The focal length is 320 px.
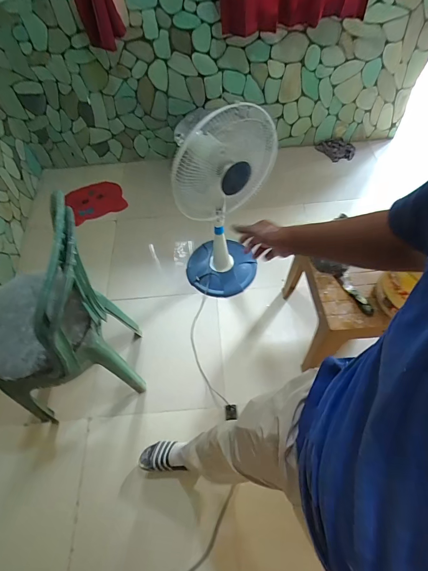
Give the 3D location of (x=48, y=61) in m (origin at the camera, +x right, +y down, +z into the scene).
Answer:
(-0.836, -1.130, 1.608)

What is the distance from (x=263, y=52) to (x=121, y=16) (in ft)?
2.746

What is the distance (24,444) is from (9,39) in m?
1.848

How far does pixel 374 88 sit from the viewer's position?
213.1cm

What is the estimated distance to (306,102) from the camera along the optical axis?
214.3 cm

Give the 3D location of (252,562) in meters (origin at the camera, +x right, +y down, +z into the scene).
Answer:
(0.134, 0.974, 1.118)

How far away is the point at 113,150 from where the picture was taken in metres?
2.151

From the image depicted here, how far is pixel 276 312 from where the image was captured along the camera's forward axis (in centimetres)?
166.7

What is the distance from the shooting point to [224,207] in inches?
50.00

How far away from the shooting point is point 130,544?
3.823 feet

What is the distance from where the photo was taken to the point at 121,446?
1339 millimetres

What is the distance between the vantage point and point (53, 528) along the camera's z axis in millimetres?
1200

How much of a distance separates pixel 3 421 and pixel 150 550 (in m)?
0.814

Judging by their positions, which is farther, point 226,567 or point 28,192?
point 28,192

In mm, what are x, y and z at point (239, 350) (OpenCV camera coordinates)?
(127, 318, 1569)

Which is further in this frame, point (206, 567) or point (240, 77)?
point (240, 77)

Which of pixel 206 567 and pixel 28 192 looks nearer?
pixel 206 567

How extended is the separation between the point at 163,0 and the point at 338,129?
1463mm

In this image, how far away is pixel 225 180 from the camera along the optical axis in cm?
111.4

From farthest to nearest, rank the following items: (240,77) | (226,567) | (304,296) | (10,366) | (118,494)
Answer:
(240,77), (304,296), (118,494), (226,567), (10,366)

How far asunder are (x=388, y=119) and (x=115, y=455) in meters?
2.753

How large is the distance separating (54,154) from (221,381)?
5.946ft

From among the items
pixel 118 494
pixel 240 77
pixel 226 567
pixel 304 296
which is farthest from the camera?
pixel 240 77
